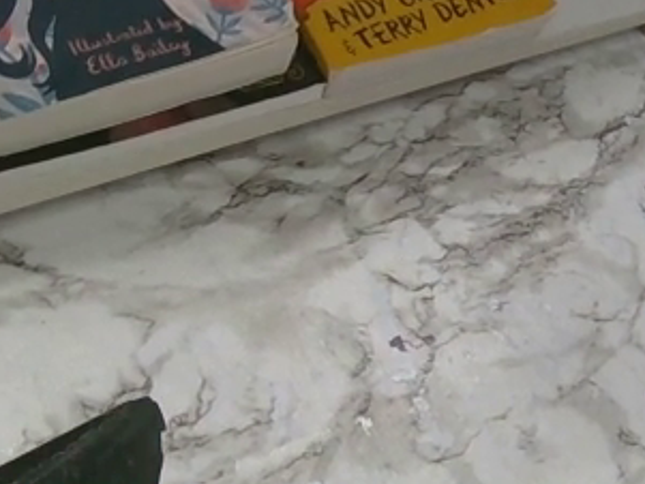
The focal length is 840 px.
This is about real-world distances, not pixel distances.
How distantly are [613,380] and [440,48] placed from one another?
0.20 metres

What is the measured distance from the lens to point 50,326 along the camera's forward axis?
1.258 ft

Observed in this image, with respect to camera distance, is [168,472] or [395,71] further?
[395,71]

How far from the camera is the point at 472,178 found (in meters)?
0.48

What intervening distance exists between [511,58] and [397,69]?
0.08 metres

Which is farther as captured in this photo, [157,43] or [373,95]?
[373,95]

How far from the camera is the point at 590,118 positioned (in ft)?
1.72

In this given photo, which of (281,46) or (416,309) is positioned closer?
(281,46)

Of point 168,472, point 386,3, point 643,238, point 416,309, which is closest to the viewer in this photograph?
point 168,472

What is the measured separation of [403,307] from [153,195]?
5.28 inches

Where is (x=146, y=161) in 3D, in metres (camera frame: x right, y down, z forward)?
(-0.071, -0.032, 0.364)

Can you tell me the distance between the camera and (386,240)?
1.463ft

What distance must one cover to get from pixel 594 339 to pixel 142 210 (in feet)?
0.81

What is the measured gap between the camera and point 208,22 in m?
0.34

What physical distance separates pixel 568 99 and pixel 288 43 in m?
0.24

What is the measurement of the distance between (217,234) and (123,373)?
0.08 meters

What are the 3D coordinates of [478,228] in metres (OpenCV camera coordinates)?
(0.087, -0.008, 0.464)

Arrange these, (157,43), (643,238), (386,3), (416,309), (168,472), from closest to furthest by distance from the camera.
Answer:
1. (157,43)
2. (168,472)
3. (386,3)
4. (416,309)
5. (643,238)

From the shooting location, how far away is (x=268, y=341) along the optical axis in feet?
1.33

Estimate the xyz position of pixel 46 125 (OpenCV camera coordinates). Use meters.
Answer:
(-0.097, -0.041, 0.322)

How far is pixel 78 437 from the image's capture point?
0.13 metres

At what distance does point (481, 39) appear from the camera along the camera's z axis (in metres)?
0.41

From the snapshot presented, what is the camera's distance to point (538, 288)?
1.501 feet
